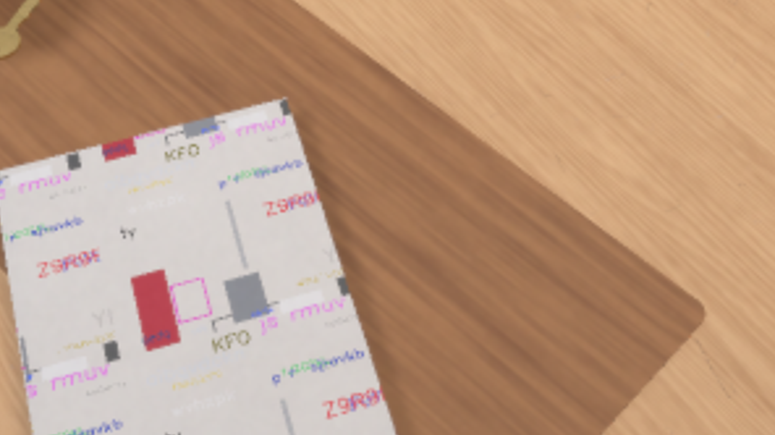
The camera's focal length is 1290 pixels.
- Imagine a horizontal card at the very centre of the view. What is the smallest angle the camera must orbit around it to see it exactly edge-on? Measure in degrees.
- 58 degrees
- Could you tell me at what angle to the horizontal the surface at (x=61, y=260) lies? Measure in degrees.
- 0 degrees
